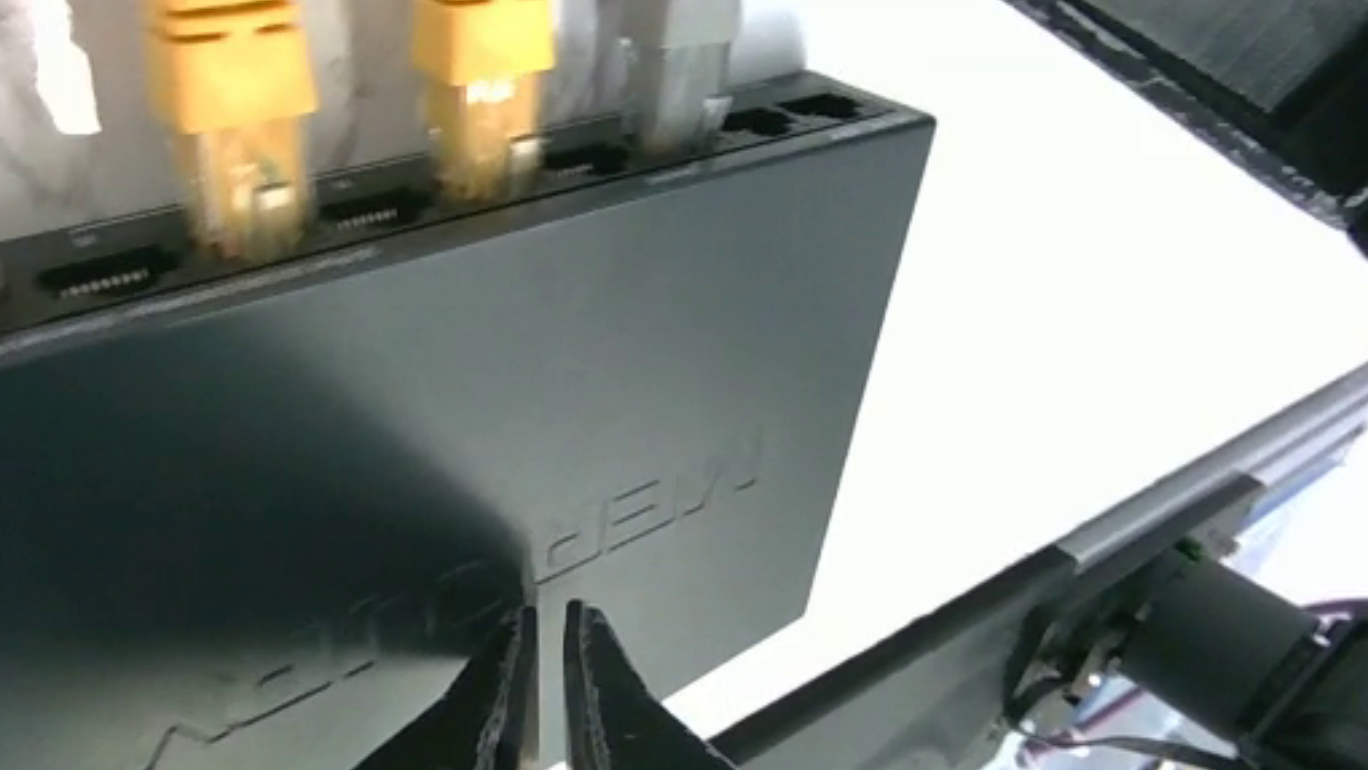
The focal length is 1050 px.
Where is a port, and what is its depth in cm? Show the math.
Position in the image: (127, 272)
Edges: (46, 292), (179, 261)
Size in pixels = √((179 - 46)² + (292 - 261)²) = 137 px
Actual size ≈ 1.3 cm
Distance from the camera = focal length × actual size / size in pixels = 1050 × 1.3 / 137 = 10.0 cm
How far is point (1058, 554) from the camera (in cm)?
38.7
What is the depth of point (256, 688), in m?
0.125
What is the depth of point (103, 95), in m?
0.104
